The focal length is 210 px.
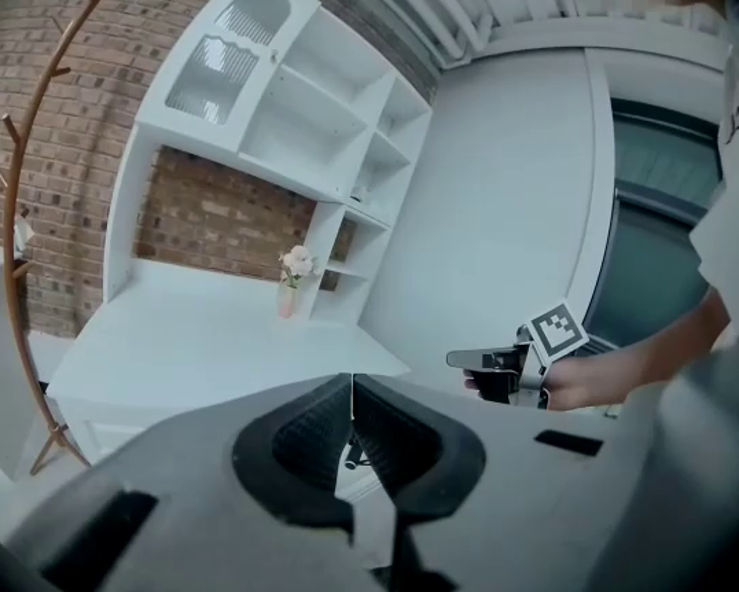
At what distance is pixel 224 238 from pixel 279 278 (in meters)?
0.331

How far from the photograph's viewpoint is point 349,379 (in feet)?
0.348

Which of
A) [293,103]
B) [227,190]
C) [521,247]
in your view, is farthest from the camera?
[521,247]

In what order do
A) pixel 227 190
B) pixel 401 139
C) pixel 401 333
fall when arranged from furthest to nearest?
pixel 401 333 → pixel 401 139 → pixel 227 190

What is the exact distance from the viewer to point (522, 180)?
787 mm

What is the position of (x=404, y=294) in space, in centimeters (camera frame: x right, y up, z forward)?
(20.4, 0.7, 120.8)

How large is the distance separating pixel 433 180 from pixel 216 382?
1370 mm

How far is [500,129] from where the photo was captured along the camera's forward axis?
83.5 cm

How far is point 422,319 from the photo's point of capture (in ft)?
3.649

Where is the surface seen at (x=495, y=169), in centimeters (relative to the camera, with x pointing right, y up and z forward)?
(65.8, 62.6, 87.4)

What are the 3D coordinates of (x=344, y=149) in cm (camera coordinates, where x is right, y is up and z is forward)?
(-9.5, 60.4, 72.7)

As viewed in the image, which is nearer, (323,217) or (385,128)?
(323,217)

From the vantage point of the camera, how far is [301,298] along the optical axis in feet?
2.710

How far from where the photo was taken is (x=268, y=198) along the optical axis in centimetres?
78.9

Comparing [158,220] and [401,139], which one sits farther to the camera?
[401,139]

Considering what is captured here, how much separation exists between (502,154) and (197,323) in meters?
1.497

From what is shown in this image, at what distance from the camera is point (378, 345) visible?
35.72 inches

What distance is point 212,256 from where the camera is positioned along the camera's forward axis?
0.735 meters

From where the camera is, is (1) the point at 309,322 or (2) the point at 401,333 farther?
(2) the point at 401,333

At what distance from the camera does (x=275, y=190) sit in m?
0.792

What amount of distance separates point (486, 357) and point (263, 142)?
95.1 cm

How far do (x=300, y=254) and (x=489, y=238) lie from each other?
0.852 meters

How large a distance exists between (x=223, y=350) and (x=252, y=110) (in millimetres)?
667
